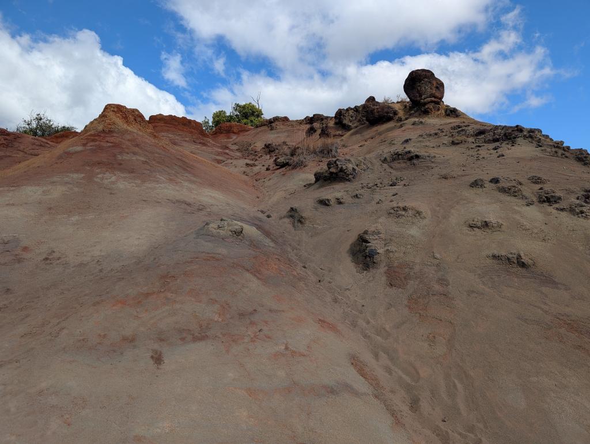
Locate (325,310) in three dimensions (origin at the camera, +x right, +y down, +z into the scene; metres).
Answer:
(0.42, 1.22, 4.89)

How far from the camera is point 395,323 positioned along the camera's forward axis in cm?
495

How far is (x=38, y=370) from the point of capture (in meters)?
2.58

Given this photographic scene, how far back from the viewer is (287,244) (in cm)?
732

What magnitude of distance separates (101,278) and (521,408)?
15.7 ft

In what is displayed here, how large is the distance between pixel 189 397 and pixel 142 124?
12.6 m

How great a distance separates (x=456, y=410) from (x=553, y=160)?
24.0ft

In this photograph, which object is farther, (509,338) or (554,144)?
(554,144)

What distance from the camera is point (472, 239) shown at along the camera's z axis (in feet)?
20.4

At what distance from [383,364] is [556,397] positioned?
1.67 m

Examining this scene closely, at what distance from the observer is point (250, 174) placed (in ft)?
54.3

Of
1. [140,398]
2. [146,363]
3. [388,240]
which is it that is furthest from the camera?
[388,240]

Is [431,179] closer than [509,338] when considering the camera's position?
No

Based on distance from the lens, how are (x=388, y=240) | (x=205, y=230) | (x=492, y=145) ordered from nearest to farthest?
(x=205, y=230)
(x=388, y=240)
(x=492, y=145)

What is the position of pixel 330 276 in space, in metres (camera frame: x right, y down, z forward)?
(0.63, 0.97, 6.30)

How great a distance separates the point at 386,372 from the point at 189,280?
2.44 m

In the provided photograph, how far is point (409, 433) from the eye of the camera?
2.94 metres

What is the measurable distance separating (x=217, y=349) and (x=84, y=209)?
495 cm

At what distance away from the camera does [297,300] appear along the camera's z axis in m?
4.65

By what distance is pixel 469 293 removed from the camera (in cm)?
516

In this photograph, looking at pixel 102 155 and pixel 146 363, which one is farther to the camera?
pixel 102 155

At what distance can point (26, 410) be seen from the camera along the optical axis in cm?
212

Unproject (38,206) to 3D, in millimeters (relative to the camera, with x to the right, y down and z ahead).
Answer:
(-4665, -283, 6461)
